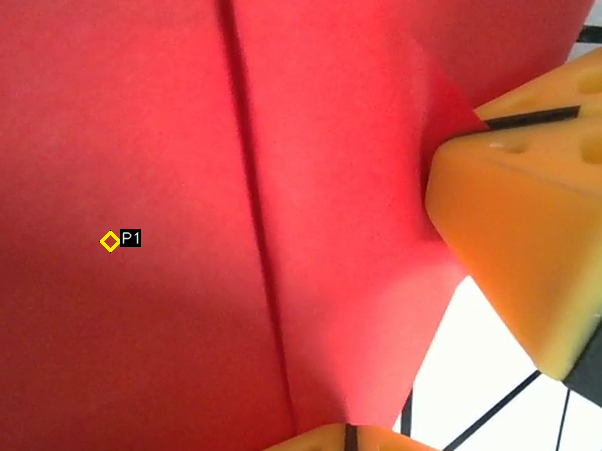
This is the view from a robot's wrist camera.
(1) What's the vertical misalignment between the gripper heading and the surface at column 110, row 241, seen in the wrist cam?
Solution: up: 5.1 cm
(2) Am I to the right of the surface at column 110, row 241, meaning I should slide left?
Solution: yes
